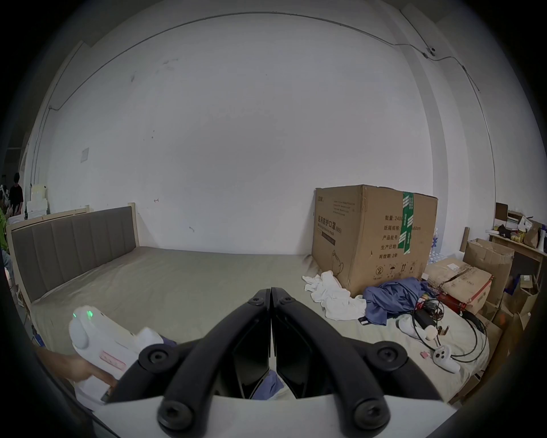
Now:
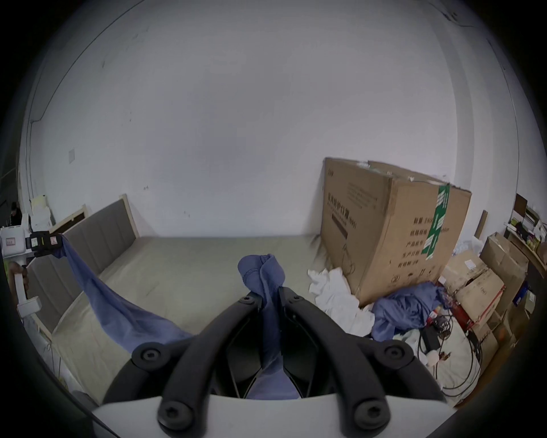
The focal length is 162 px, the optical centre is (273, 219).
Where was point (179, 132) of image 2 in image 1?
[196, 156]
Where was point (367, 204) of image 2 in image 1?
[347, 210]
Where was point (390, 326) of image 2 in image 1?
[382, 311]
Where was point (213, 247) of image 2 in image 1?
[214, 260]
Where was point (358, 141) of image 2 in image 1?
[342, 175]
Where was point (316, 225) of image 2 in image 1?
[308, 246]
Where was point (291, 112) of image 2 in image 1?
[290, 150]
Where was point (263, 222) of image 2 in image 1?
[261, 242]
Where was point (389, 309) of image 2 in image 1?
[377, 294]
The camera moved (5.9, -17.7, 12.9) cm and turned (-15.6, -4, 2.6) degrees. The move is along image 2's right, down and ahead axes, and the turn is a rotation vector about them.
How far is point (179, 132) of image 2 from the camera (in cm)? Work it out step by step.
In image 1: (196, 156)
Lens distortion: too large to triangulate
Depth by eye ≈ 81.5 cm
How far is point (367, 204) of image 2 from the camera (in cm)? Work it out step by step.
In image 1: (347, 210)
Lens distortion: too large to triangulate
Depth by eye ≈ 47.0 cm
